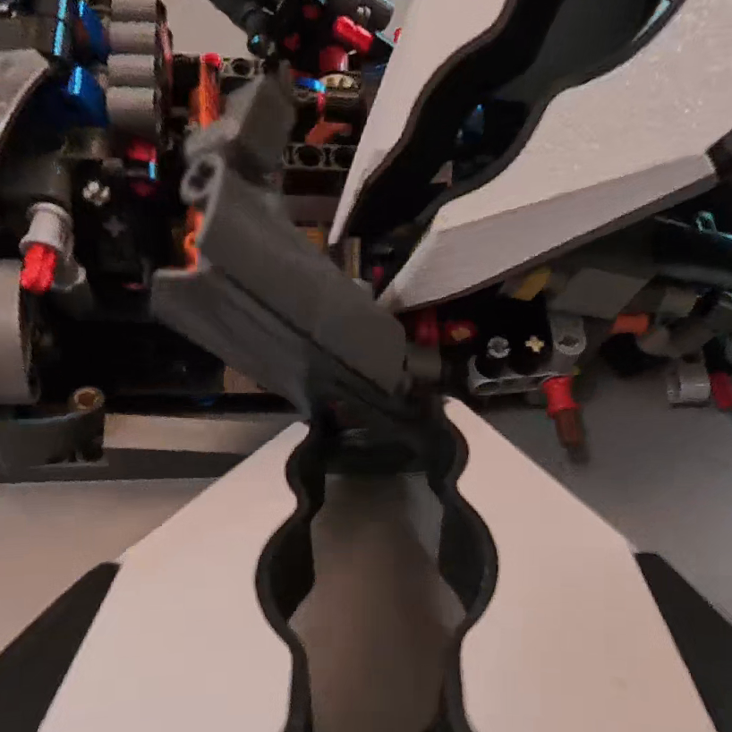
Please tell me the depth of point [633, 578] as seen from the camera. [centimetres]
Approx. 8.6 centimetres.
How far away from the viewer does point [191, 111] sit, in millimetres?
Approx. 167 millimetres.
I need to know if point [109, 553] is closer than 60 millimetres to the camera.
Nope.
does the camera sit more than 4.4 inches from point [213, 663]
Nope.
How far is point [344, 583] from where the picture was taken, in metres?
Approx. 0.154 metres.
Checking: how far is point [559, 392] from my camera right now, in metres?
Approx. 0.164 metres.
